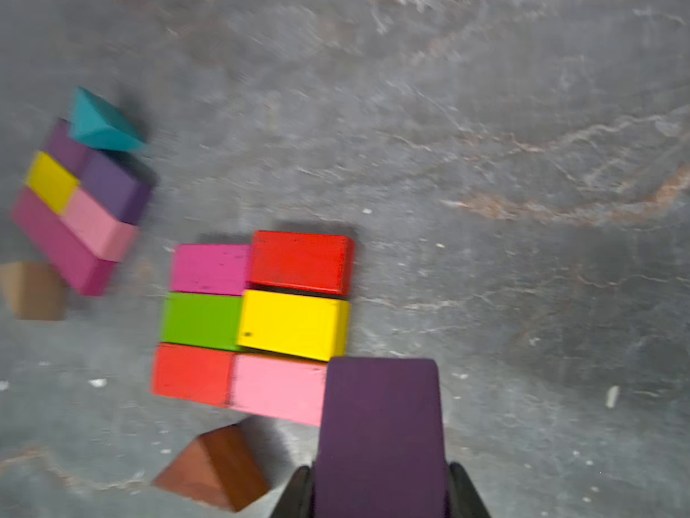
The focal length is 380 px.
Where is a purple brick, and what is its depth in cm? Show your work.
Location: (379, 464)
Endpoints: (316, 460), (445, 463)
Size in the image = √((445 - 316)² + (463 - 460)²) = 129 px
Real size ≈ 2.9 cm
Distance = focal length · real size / size in the image = 380 · 2.9 / 129 = 8.5 cm
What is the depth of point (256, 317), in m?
0.214
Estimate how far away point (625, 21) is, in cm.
18.0
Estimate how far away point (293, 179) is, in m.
0.236
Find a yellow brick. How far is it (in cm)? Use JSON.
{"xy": [289, 324], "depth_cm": 20.5}
